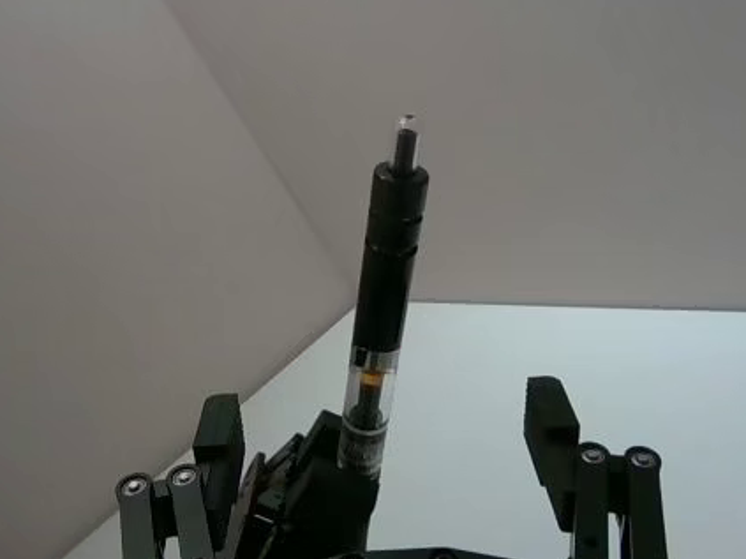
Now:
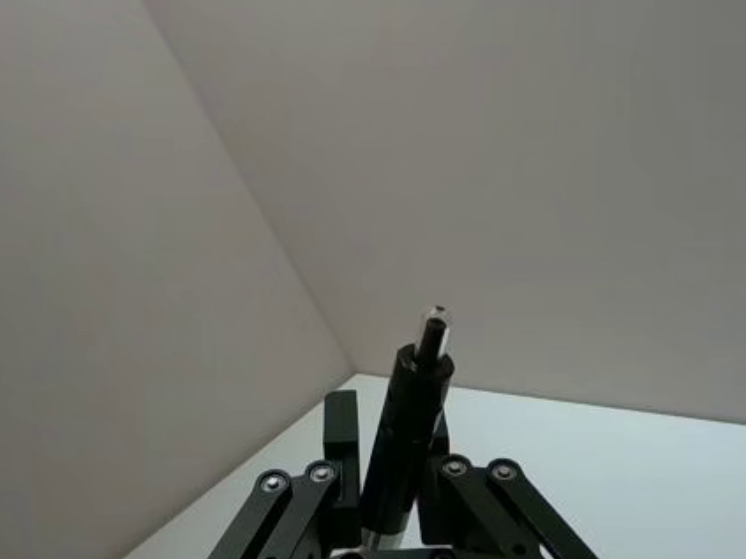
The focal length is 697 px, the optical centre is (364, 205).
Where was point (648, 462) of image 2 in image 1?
[652, 356]
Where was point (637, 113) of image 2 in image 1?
[631, 2]
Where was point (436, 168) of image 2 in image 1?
[430, 80]
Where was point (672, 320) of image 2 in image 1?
[672, 214]
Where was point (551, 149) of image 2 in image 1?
[545, 48]
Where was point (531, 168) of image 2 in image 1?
[526, 71]
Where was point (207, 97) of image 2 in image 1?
[195, 31]
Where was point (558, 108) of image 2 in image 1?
[550, 4]
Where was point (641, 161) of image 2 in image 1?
[636, 52]
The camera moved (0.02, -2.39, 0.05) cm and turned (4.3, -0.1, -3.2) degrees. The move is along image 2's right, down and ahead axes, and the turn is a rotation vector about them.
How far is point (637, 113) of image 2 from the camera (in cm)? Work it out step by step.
In image 1: (631, 2)
Lens distortion: small
Corrected for the turn = (631, 2) rotated by (-4.3, 0.1, 3.2) degrees = (637, 72)
Parallax in y = 72 - 113 = -41 px
Pixels from centre = 72 - 205 = -133 px
Depth = (focal length * move down - pixels from centre * move ahead) / parallax = (697 * (-2.39) - (-133) * 0.05) / (-41) = (-1665.83 - (-6.65)) / (-41) = -1659.18 / (-41) = 40.5 cm
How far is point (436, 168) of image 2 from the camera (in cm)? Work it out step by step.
In image 1: (430, 80)
Lens distortion: small
Corrected for the turn = (430, 80) rotated by (-4.3, 0.1, 3.2) degrees = (436, 137)
Parallax in y = 137 - 168 = -31 px
Pixels from centre = 137 - 205 = -68 px
Depth = (focal length * move down - pixels from centre * move ahead) / parallax = (697 * (-2.39) - (-68) * 0.05) / (-31) = (-1665.83 - (-3.4)) / (-31) = -1662.43 / (-31) = 53.6 cm
